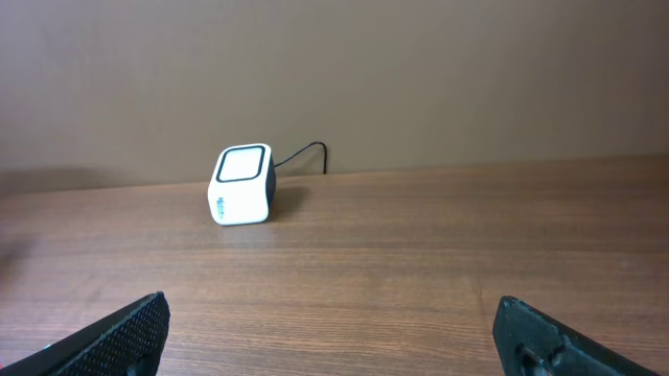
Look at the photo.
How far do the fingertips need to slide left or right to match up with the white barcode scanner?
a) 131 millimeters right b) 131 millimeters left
b
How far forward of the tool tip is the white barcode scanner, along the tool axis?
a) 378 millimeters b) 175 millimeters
a
